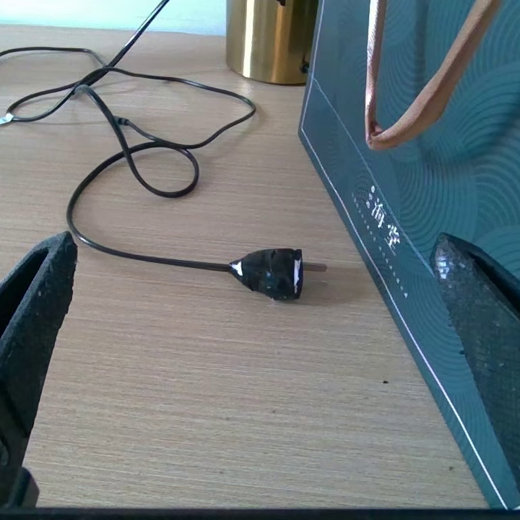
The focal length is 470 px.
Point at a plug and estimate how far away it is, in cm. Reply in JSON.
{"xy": [269, 269], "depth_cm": 28.3}
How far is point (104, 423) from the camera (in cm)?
23.5
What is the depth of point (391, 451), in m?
0.22
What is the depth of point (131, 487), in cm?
21.3
